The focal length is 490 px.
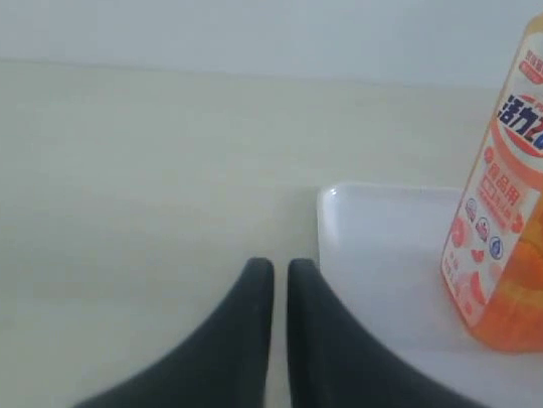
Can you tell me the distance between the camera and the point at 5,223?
40.1 cm

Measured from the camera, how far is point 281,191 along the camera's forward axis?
0.450 metres

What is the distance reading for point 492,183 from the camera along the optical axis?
284mm

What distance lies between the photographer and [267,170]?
1.569 ft

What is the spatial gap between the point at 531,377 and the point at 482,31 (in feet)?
1.538

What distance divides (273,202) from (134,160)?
0.484ft

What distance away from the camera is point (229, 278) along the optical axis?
36.1cm

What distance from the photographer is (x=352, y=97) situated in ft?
2.052

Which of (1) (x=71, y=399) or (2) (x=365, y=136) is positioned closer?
(1) (x=71, y=399)

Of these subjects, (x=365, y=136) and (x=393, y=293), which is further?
(x=365, y=136)

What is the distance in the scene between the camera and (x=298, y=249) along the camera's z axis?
1.273ft

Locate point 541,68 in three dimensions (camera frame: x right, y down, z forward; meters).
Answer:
(0.135, -0.068, 0.242)

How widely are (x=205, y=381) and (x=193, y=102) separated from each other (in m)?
0.548

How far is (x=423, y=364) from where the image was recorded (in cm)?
30.6

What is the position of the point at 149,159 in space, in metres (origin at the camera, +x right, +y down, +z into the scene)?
(-0.119, -0.043, 0.486)

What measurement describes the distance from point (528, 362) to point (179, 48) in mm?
531

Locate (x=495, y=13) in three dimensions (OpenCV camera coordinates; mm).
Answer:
(280, -238, 605)

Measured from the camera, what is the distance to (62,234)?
39.3cm

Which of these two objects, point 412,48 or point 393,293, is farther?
point 412,48

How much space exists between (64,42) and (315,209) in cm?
42.8

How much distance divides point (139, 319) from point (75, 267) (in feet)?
0.236
